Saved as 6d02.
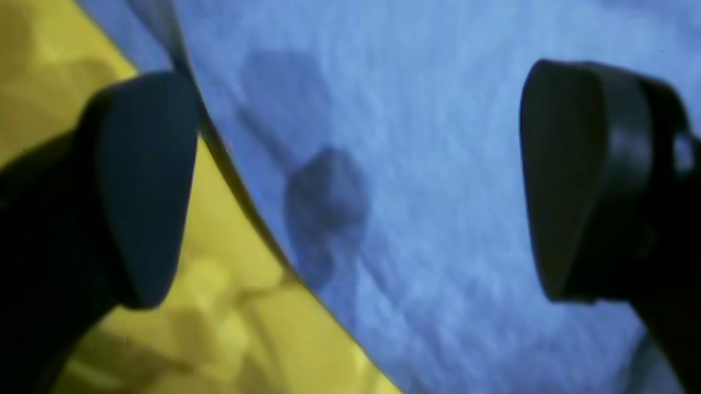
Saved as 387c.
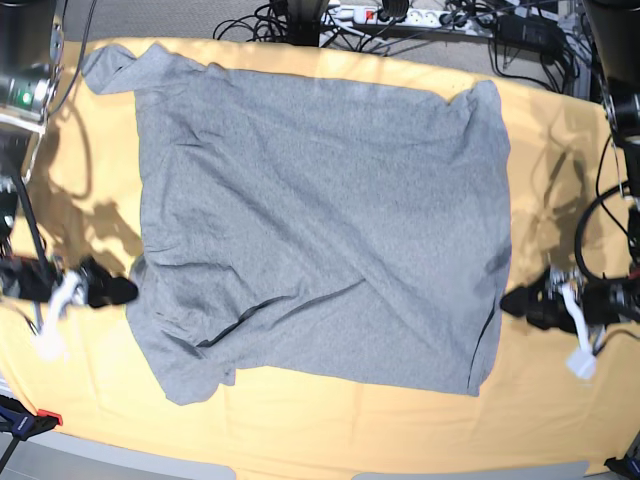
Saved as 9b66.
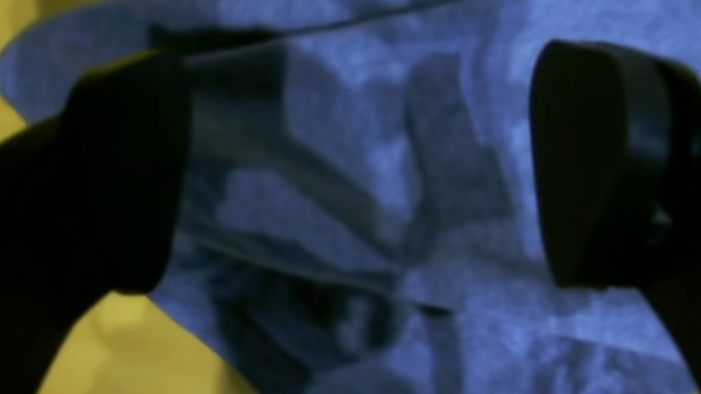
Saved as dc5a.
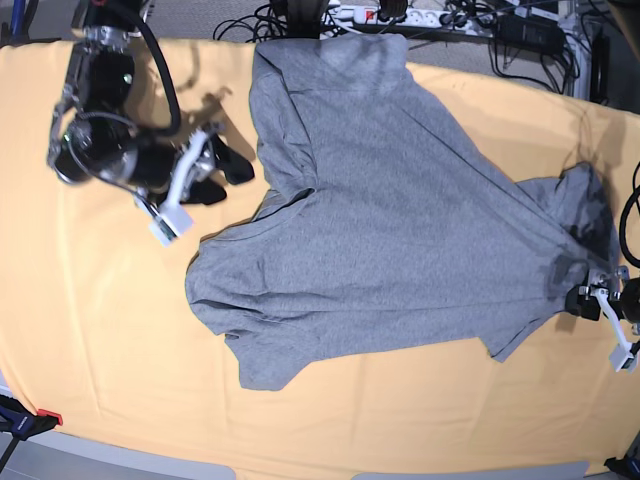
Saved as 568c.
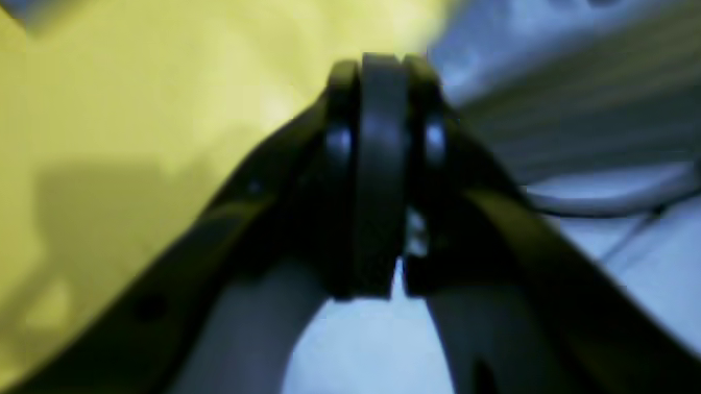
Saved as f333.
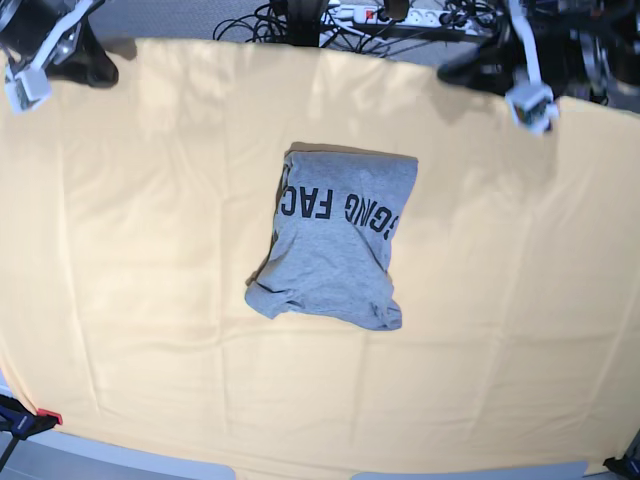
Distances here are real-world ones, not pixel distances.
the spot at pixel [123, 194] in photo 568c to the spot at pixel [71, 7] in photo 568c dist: 7.9 centimetres
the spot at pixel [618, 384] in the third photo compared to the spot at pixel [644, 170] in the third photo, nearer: The spot at pixel [644, 170] in the third photo
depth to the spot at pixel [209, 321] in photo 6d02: 20.4 centimetres
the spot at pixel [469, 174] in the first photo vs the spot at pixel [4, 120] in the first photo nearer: The spot at pixel [4, 120] in the first photo
